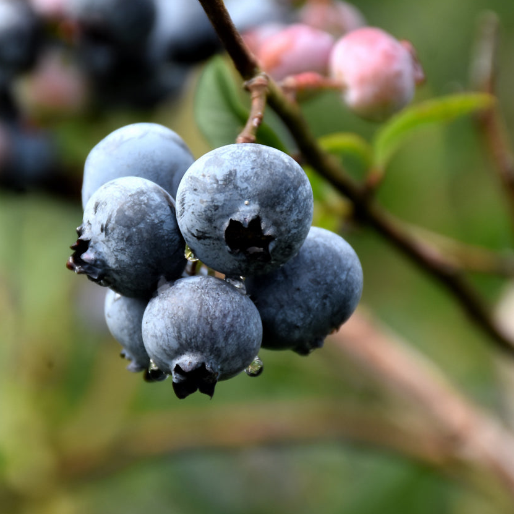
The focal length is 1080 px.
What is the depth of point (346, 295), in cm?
12.0
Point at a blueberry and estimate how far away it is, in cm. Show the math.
Pixel: (245, 208)
Endpoints: (178, 219), (312, 198)
Size in the image = √((312 − 178)² + (219 − 198)²) = 136 px
True size ≈ 1.4 cm
Depth = focal length × true size / size in the image = 1080 × 1.4 / 136 = 11.1 cm
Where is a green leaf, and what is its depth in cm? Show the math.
Pixel: (422, 119)
Endpoints: (373, 145), (489, 94)
Size in the image = √((489 − 373)² + (145 − 94)²) = 127 px
True size ≈ 1.8 cm
Depth = focal length × true size / size in the image = 1080 × 1.8 / 127 = 15.3 cm
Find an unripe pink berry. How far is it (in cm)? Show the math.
Pixel: (375, 72)
Endpoints: (346, 34), (402, 107)
Size in the image = √((402 − 346)² + (107 − 34)²) = 92 px
True size ≈ 1.2 cm
Depth = focal length × true size / size in the image = 1080 × 1.2 / 92 = 14.1 cm
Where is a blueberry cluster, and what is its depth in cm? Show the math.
Pixel: (208, 257)
Endpoints: (84, 180), (331, 331)
Size in the image = √((331 − 84)² + (331 − 180)²) = 289 px
True size ≈ 3.0 cm
Depth = focal length × true size / size in the image = 1080 × 3.0 / 289 = 11.2 cm
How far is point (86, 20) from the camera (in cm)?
18.0
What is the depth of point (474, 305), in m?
0.17
